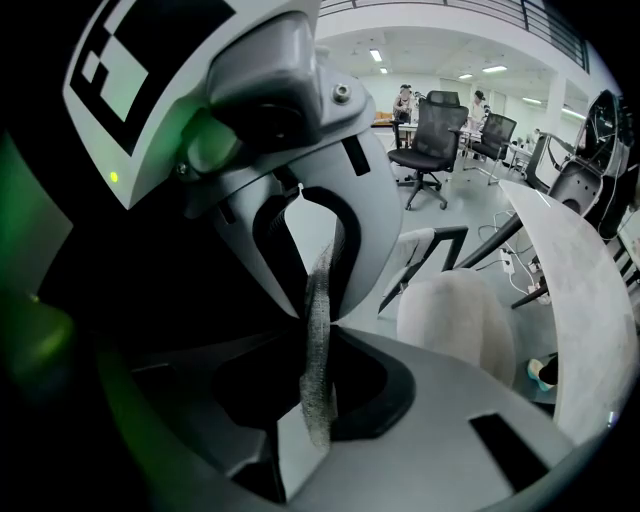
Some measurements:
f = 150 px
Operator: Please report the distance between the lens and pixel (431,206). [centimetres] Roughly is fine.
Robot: That's 125 cm.
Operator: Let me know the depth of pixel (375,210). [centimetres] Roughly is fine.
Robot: Its depth is about 8 cm.
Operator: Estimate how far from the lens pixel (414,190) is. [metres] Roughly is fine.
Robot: Somewhere near 1.29 m.
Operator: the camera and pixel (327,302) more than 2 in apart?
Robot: Yes.
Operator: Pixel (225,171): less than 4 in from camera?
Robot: Yes.
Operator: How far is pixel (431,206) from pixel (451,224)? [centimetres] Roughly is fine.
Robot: Somewhere around 28 cm.
